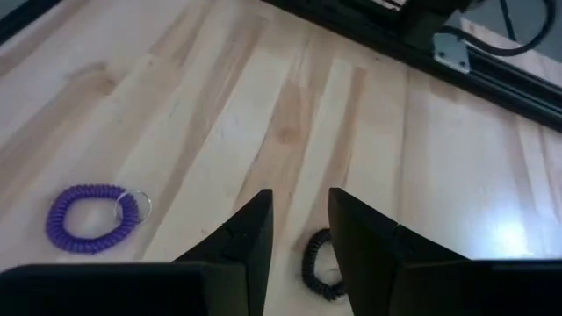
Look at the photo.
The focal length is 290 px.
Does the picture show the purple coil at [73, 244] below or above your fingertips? The purple coil at [73, 244] appears below the fingertips in the picture.
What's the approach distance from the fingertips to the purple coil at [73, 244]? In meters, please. 0.056 m along the approach axis.
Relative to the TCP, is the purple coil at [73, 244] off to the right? no
